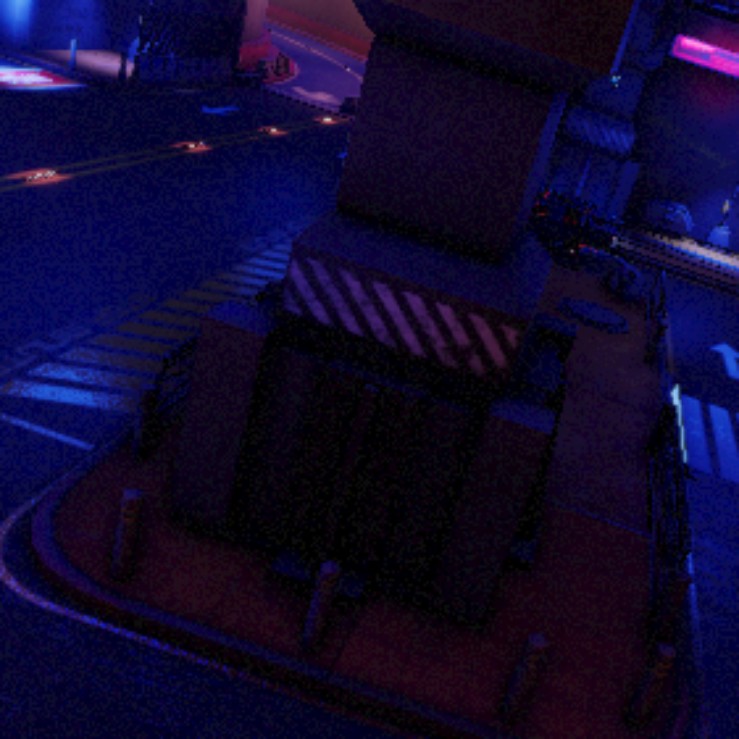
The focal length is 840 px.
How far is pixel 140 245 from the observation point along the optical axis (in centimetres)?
1930

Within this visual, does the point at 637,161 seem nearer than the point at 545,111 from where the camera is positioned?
No

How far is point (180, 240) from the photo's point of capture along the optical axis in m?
20.2

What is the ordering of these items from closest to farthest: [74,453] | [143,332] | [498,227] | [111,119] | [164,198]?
[498,227], [74,453], [143,332], [164,198], [111,119]

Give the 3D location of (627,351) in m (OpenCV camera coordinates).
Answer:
(6.48, -0.47, 20.16)

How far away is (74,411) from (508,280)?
683 cm

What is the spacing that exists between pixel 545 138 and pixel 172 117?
24.9 meters

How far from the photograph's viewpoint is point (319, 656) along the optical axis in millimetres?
9048

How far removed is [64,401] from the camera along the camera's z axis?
12942mm

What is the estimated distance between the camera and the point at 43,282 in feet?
53.9

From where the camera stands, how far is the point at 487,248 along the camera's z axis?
30.4ft

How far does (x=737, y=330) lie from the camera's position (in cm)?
2514

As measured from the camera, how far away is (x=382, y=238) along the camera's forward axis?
31.0ft

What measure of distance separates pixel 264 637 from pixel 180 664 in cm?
85

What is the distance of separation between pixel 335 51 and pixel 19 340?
61437 millimetres

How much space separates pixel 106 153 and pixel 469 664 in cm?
2021

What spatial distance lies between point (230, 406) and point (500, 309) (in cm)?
325

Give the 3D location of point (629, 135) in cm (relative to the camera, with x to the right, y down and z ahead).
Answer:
(1053, -939, 3243)

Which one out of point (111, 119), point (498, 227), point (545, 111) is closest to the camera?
point (545, 111)

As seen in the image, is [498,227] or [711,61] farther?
[711,61]

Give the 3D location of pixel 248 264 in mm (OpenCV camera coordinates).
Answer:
(-2571, -2402, 19870)

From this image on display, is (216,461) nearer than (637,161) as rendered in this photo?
Yes

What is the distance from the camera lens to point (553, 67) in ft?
26.6
